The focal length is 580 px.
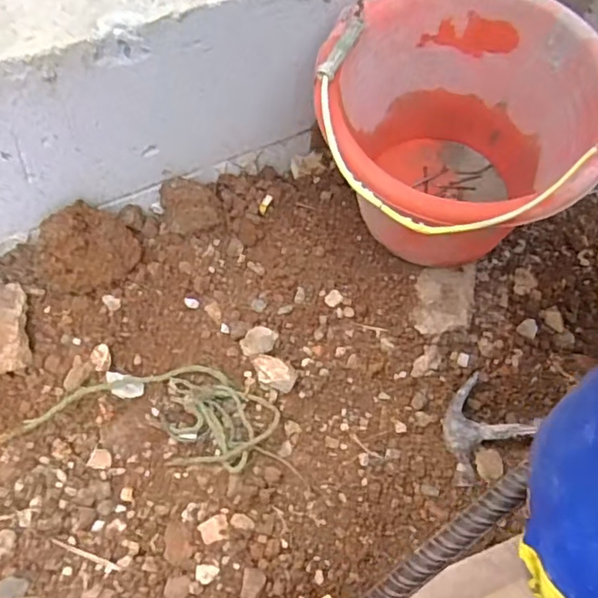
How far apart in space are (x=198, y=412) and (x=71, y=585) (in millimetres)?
186

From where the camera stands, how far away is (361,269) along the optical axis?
2.279ft

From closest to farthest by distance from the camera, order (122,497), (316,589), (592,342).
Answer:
(316,589) → (122,497) → (592,342)

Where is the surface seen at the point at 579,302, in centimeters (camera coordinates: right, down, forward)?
(33.9, 0.4, 67.2)

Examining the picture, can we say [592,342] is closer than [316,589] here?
No

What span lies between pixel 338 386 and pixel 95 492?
10.20 inches

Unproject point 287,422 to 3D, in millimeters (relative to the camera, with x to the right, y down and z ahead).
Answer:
(-11, 128, 597)

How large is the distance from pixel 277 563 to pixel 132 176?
1.460 ft

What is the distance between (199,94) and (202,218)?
0.134 meters

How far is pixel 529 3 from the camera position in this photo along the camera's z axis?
590 mm

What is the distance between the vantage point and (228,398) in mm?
617

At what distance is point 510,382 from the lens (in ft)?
2.025

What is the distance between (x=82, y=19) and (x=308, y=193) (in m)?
0.305

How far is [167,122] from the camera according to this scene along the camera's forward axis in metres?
0.651

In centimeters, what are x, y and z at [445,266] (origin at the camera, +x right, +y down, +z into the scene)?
(17.3, -3.8, 67.1)

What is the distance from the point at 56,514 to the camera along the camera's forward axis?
1.856 feet

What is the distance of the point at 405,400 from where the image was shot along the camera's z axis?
1.974ft

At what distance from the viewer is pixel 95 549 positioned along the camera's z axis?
1.766 feet

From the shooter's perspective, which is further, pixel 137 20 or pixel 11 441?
pixel 11 441

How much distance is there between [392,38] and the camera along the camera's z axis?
62.5 centimetres

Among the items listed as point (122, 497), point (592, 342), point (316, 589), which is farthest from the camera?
point (592, 342)

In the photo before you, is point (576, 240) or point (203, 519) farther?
point (576, 240)

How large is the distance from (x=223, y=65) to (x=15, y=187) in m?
0.245
